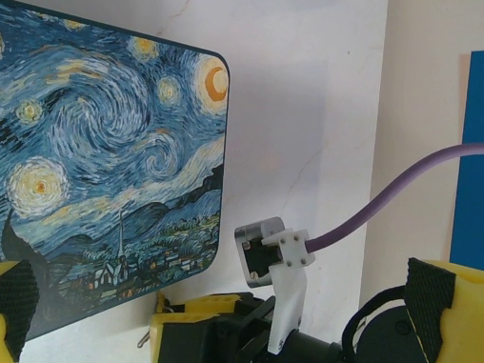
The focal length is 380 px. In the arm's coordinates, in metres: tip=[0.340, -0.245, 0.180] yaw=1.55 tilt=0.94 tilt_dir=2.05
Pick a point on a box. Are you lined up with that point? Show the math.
Box: pixel (69, 151)
Where the gripper would land if lowered vertically: (53, 218)
Offset right in the picture ≈ 0.006 m
Offset up in the picture ≈ 0.026 m
Picture right, in the arm's axes = (cos(yaw), sin(yaw)) = (cos(1.55), sin(1.55)) = (0.021, 1.000)
Picture up, in the arm's axes = (-sin(yaw), cos(yaw)) = (-1.000, 0.021)
Move = offset right · picture right + offset up · picture up = 0.006 · (0.021, 1.000) + 0.026 · (-1.000, 0.021) = (-0.026, 0.007) m
Goal = tip + move = (0.340, -0.245) + (-0.026, 0.007) = (0.314, -0.238) m
Distance to move = √((-0.026)² + 0.007²) = 0.027 m
Lined up (within 0.02 m)? 0.027 ≥ 0.02, so no
